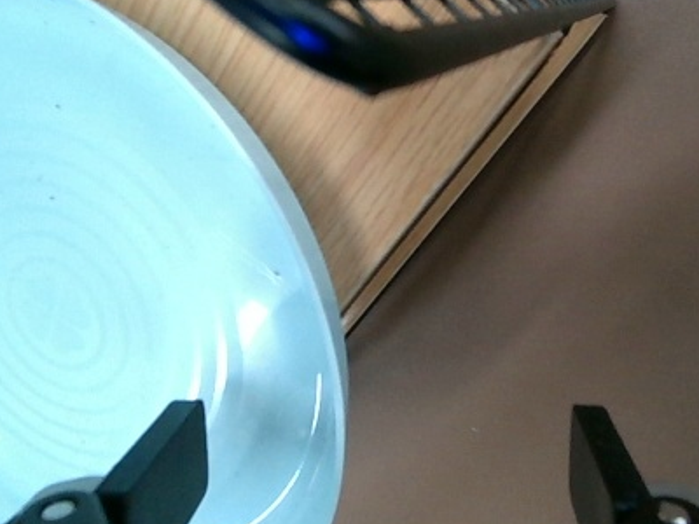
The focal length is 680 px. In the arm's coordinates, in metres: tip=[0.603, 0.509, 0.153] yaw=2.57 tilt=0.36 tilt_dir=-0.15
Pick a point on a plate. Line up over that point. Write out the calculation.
Plate: pixel (98, 255)
Where the gripper would land: (528, 219)
Offset right in the picture ~ -0.075 m
Offset up in the picture ~ 0.039 m (as if seen from straight overhead; perspective puts the point's pixel below the landing spot)
Picture right, in the arm's axes = (cos(yaw), sin(yaw)) = (cos(2.57), sin(2.57)) = (-0.841, 0.541)
Picture up, in the arm's axes = (-sin(yaw), cos(yaw)) = (-0.541, -0.841)
Move = offset right * picture right + offset up * picture up = -0.075 * (-0.841, 0.541) + 0.039 * (-0.541, -0.841) = (0.042, -0.073) m
New position = tip + move = (0.603, 0.509) + (0.042, -0.073) = (0.645, 0.436) m
Distance to move = sqrt(0.042**2 + (-0.073)**2) = 0.084 m
Lined up before moving (within 0.02 m)? 0.084 >= 0.02, so no
